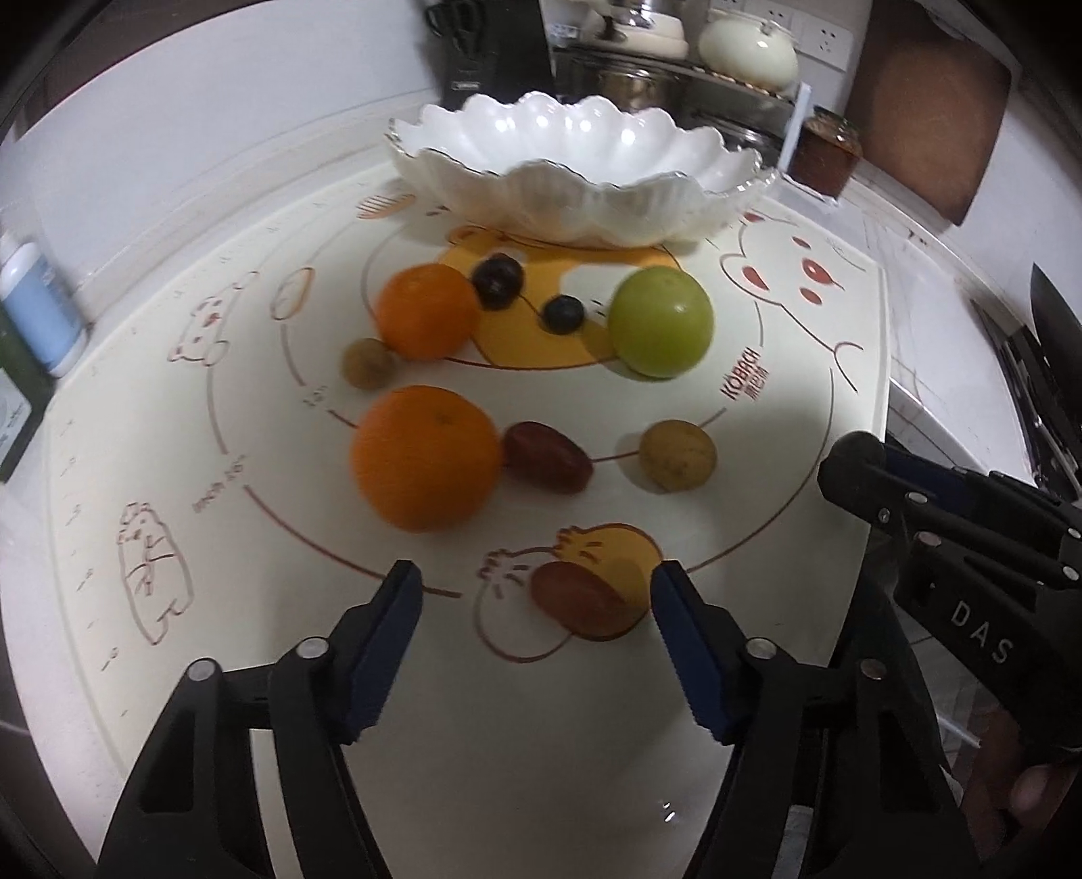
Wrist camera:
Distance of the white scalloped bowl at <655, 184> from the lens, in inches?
Approximately 6.2 inches
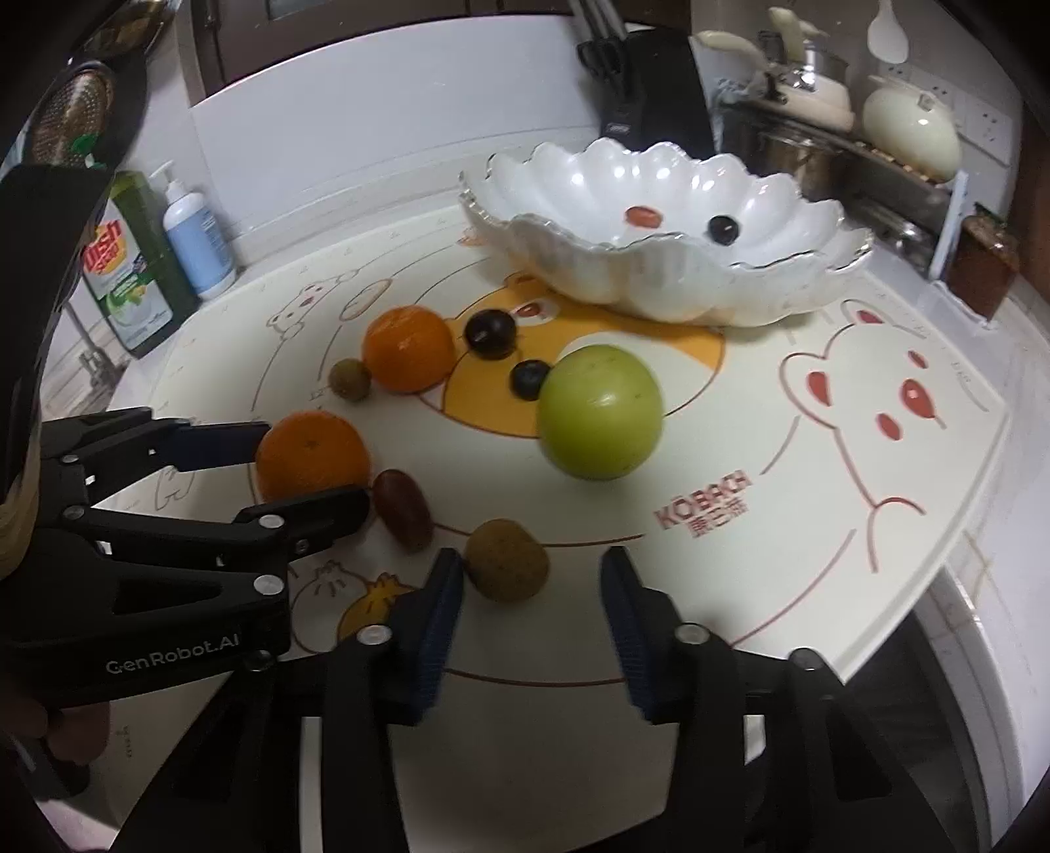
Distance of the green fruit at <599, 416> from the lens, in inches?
Approximately 5.2 inches
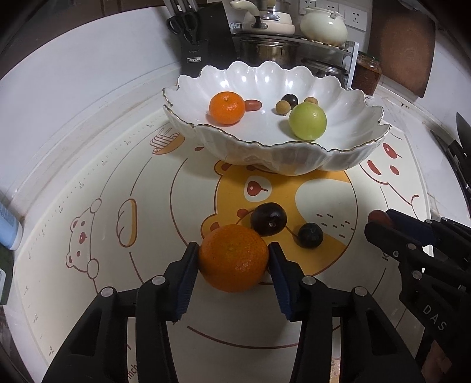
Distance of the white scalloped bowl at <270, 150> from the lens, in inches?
Approximately 4.5 inches
